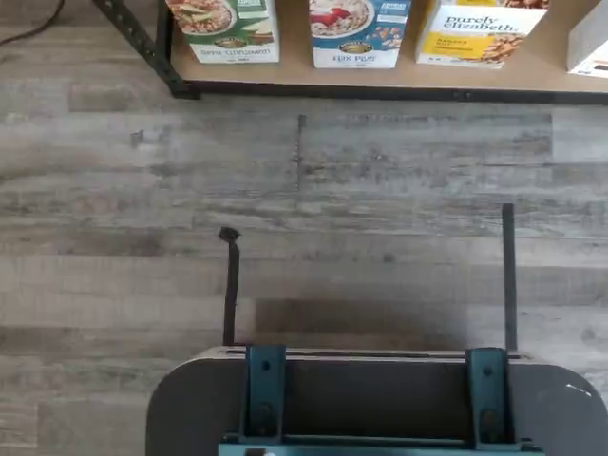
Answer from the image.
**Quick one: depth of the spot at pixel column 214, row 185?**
98.7 centimetres

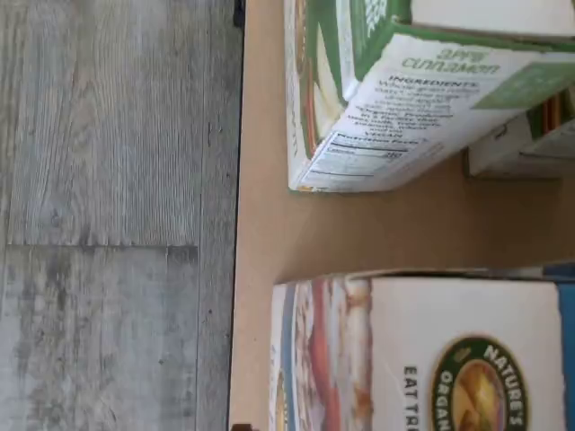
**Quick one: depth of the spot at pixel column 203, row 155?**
40.5 centimetres

